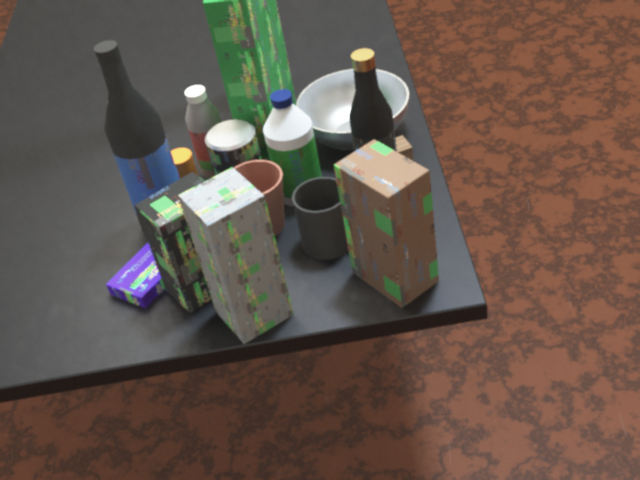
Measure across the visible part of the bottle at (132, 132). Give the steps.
True size ≈ 7.4 cm
Edges: (109, 142), (161, 122)
Size in the image = √((161 - 109)² + (142 - 122)²) = 56 px
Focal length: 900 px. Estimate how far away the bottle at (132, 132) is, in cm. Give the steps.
Distance = focal length × true size / size in the image = 900 × 7.4 / 56 = 118.9 cm
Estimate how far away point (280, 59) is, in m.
1.41
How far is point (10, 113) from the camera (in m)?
1.64
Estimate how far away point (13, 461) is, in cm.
191.0
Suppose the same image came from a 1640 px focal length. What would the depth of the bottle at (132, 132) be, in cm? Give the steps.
Distance = focal length × true size / size in the image = 1640 × 7.4 / 56 = 216.7 cm
